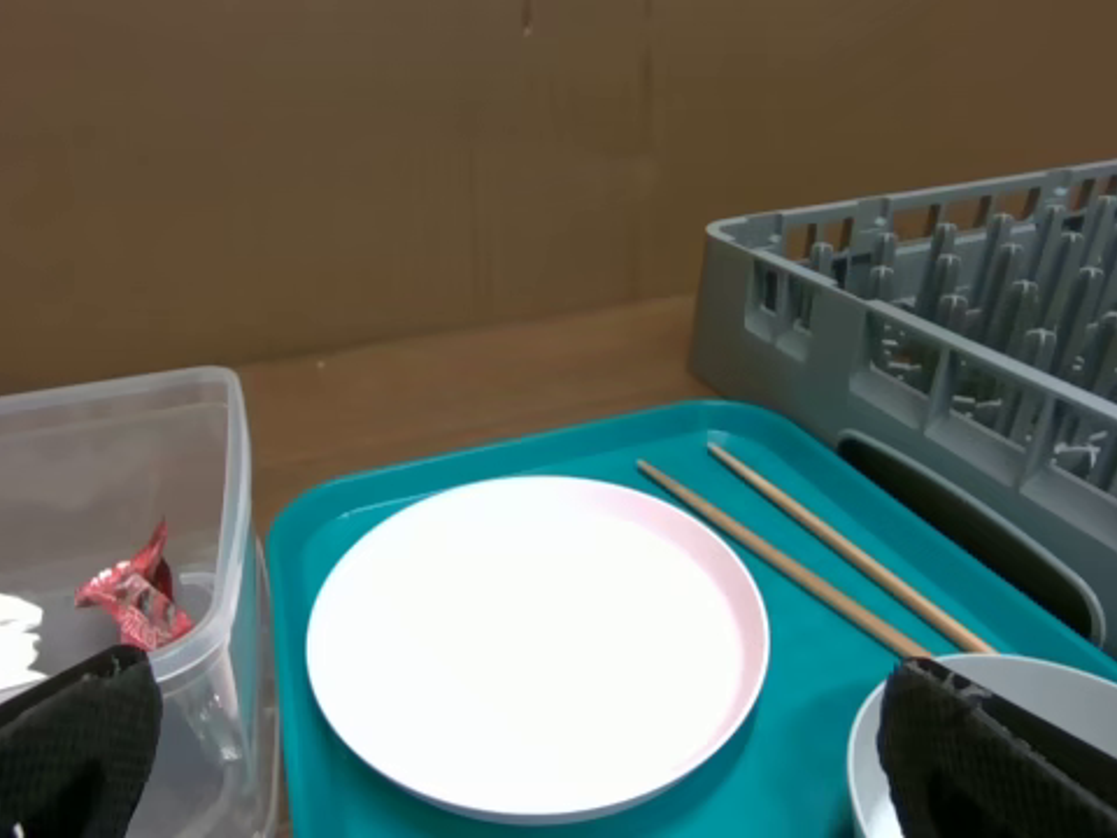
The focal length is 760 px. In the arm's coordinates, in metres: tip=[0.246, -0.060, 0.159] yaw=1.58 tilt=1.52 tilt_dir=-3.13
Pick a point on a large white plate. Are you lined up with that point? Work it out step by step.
Large white plate: pixel (538, 627)
Where the gripper would land, going straight down: below the picture
Offset right in the picture ≈ 0.003 m
Offset up in the picture ≈ 0.174 m
Picture right, in the arm's axes = (cos(yaw), sin(yaw)) = (cos(1.58), sin(1.58)) = (-0.009, 1.000)
Picture up, in the arm's axes = (-sin(yaw), cos(yaw)) = (-1.000, -0.009)
Move = offset right · picture right + offset up · picture up = 0.003 · (-0.009, 1.000) + 0.174 · (-1.000, -0.009) = (-0.174, 0.001) m
New position = tip + move = (0.246, -0.060) + (-0.174, 0.001) = (0.072, -0.059) m
Length of the move = √((-0.174)² + 0.001²) = 0.174 m
Lined up (within 0.02 m)? 0.174 ≥ 0.02, so no
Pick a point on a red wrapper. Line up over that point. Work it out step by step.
Red wrapper: pixel (131, 590)
Where the gripper would land, going straight down: below the picture
Offset right in the picture ≈ -0.150 m
Offset up in the picture ≈ 0.149 m
Picture right, in the arm's axes = (cos(yaw), sin(yaw)) = (cos(1.58), sin(1.58)) = (-0.009, 1.000)
Picture up, in the arm's axes = (-sin(yaw), cos(yaw)) = (-1.000, -0.009)
Move = offset right · picture right + offset up · picture up = -0.150 · (-0.009, 1.000) + 0.149 · (-1.000, -0.009) = (-0.148, -0.151) m
New position = tip + move = (0.246, -0.060) + (-0.148, -0.151) = (0.098, -0.211) m
Length of the move = √((-0.148)² + (-0.151)²) = 0.211 m
Lined up to begin with (within 0.02 m)? 0.211 ≥ 0.02, so no
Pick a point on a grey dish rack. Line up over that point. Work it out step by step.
Grey dish rack: pixel (897, 338)
Where the gripper would land, going straight down: below the picture
Offset right in the picture ≈ 0.188 m
Offset up in the picture ≈ 0.288 m
Picture right, in the arm's axes = (cos(yaw), sin(yaw)) = (cos(1.58), sin(1.58)) = (-0.009, 1.000)
Picture up, in the arm's axes = (-sin(yaw), cos(yaw)) = (-1.000, -0.009)
Move = offset right · picture right + offset up · picture up = 0.188 · (-0.009, 1.000) + 0.288 · (-1.000, -0.009) = (-0.290, 0.185) m
New position = tip + move = (0.246, -0.060) + (-0.290, 0.185) = (-0.044, 0.125) m
Length of the move = √((-0.290)² + 0.185²) = 0.344 m
Lined up to begin with (within 0.02 m)? 0.344 ≥ 0.02, so no
